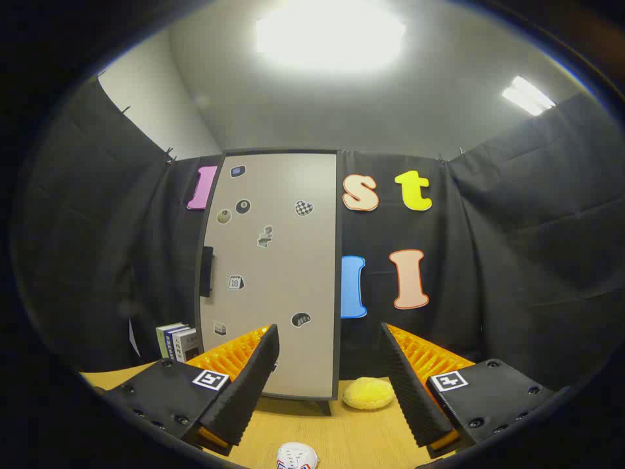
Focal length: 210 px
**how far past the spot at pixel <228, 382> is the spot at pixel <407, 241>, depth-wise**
About 87.0 centimeters.

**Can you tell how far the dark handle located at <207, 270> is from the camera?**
About 50.9 centimeters.

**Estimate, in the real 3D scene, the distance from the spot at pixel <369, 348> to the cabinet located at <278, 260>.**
About 66.4 centimeters.

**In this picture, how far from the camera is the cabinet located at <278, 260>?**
About 52.1 centimeters.

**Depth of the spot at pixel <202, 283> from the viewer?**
About 49.9 centimeters.

